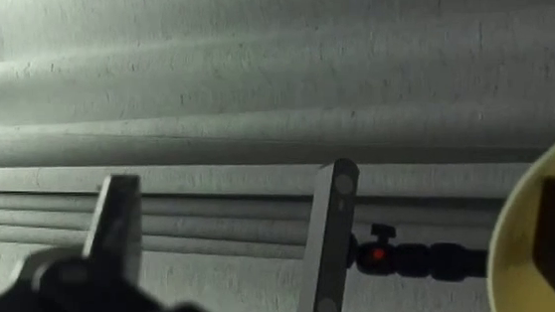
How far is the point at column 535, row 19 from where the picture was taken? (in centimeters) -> 106.5 cm from the camera.
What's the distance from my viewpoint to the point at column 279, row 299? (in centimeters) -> 103.2 cm from the camera.
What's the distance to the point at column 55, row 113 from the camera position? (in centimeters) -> Estimated at 135.4 cm.
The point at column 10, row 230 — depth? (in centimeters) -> Its depth is about 124.9 cm.
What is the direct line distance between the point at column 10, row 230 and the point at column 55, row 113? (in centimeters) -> They're about 24.0 cm apart.
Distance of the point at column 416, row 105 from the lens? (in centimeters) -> Depth: 108.9 cm.
